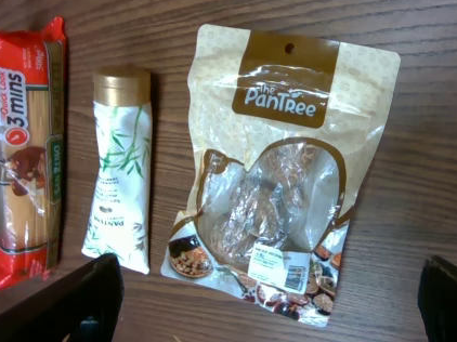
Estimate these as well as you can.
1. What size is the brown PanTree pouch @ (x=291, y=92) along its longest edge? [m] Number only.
0.224
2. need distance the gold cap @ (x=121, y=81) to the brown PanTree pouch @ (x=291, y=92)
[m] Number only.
0.143
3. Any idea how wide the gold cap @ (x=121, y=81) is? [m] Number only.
0.045
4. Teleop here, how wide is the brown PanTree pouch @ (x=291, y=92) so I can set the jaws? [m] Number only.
0.140
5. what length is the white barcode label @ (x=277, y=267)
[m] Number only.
0.048
